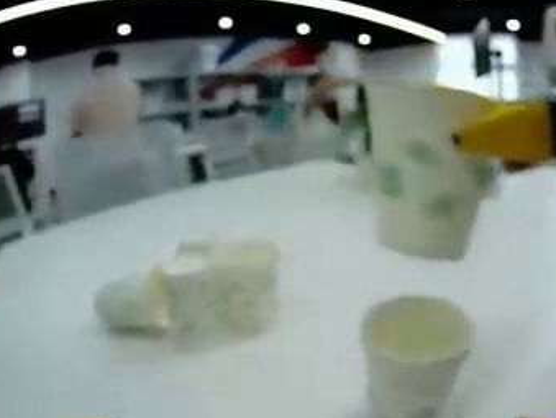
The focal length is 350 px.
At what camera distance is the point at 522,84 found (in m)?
4.154

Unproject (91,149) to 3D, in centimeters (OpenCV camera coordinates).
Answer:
(-62.4, -22.4, 105.1)

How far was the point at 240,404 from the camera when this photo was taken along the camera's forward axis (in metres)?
0.251

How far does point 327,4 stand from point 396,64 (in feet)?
7.344

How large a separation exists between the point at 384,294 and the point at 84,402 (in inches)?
14.07

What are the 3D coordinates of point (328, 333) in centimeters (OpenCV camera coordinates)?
(5.2, 12.6, 33.7)

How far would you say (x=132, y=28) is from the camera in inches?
175.41

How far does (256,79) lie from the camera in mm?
5612

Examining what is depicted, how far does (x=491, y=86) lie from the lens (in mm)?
4332

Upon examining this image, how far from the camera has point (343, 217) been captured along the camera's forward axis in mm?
719

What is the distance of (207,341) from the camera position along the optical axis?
33.3 centimetres

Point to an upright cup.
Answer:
[415, 356]

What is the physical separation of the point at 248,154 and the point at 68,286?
9.106 feet

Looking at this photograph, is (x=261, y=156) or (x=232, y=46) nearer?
(x=261, y=156)

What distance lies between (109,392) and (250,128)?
350.8 centimetres

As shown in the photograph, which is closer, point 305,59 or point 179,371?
point 179,371

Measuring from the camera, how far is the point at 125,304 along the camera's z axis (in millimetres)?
347

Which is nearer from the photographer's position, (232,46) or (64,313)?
(64,313)
